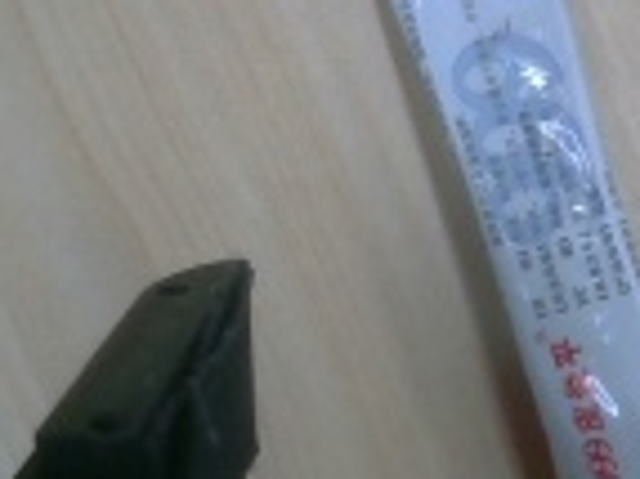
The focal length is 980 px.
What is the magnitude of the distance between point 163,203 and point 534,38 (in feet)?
0.204

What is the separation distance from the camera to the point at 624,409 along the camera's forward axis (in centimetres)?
13.1

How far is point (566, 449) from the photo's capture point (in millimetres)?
134

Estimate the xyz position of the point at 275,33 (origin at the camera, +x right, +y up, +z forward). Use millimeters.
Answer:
(-7, 32, 156)

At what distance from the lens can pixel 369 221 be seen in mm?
154

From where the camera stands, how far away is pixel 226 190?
0.507ft

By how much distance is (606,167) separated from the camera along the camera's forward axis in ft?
0.449

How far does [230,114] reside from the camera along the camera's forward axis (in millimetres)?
155

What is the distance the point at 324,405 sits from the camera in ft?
0.500

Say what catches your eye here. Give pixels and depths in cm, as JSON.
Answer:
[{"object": "slim white tube", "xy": [530, 203], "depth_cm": 13.8}]

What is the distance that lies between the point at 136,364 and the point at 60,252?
0.077 metres

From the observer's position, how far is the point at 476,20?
145 millimetres

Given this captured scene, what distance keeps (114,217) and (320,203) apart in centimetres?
3.2

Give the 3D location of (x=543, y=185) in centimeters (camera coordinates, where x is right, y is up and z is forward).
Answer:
(3.2, 0.8, 13.8)

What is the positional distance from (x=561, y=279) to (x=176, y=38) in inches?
2.78
